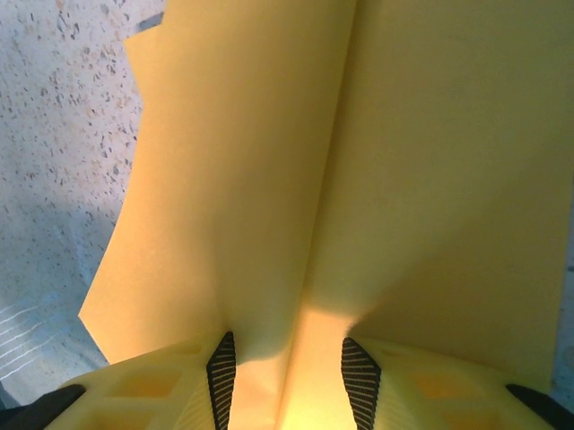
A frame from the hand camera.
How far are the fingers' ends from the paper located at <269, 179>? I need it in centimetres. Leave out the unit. 4.5
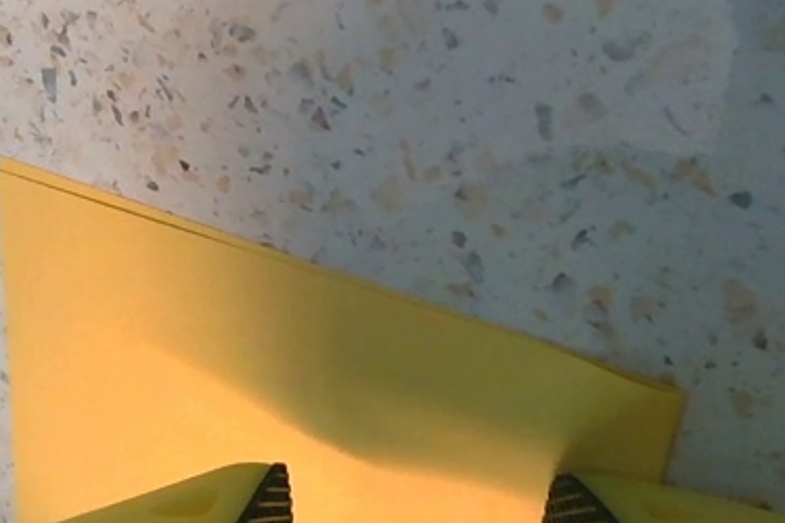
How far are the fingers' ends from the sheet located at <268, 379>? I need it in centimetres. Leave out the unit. 2.6
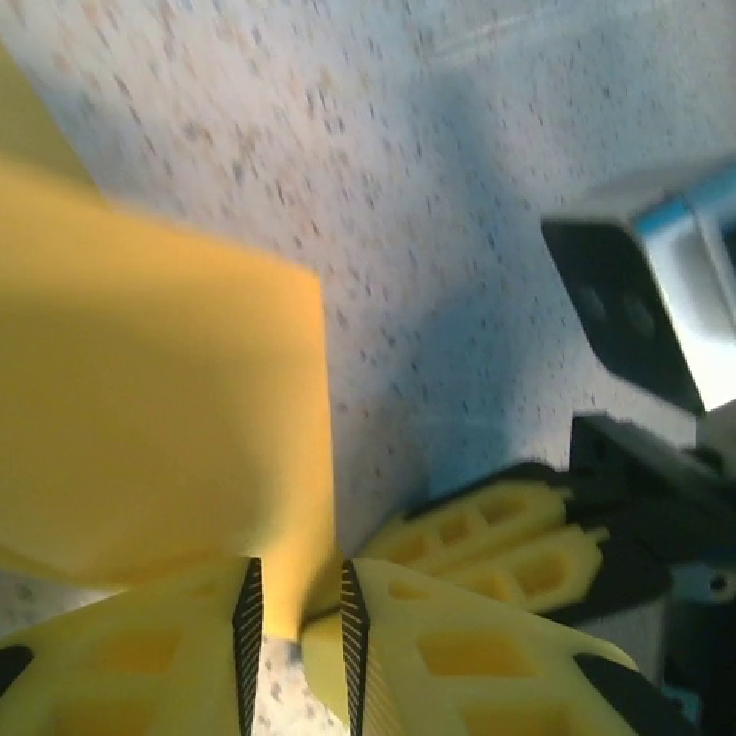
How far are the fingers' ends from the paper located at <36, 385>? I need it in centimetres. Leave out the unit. 5.1
